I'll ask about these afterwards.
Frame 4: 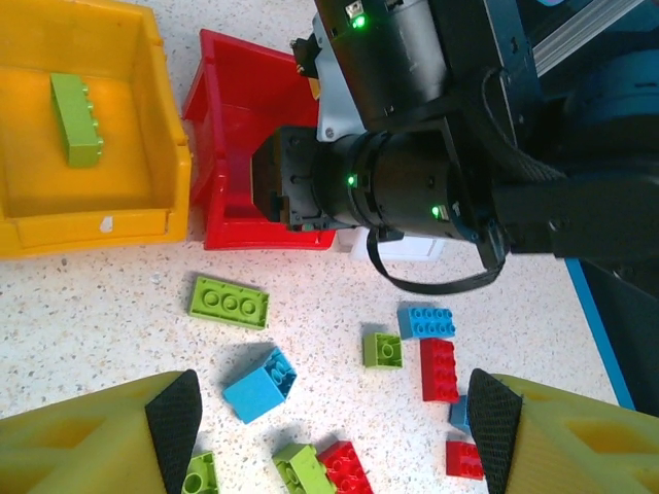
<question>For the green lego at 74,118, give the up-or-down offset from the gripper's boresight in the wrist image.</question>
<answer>Up: 2.3 cm</answer>
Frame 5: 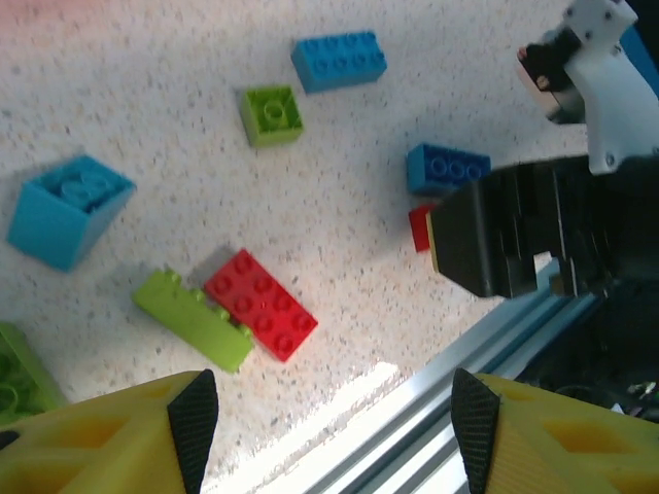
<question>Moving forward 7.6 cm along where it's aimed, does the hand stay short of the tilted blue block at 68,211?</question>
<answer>Yes</answer>
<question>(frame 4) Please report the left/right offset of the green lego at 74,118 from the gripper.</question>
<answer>Left: 19.6 cm</answer>
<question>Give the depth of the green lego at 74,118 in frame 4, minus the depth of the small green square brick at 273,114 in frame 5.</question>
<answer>4.0 cm</answer>
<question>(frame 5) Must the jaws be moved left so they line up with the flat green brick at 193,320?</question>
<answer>Yes</answer>
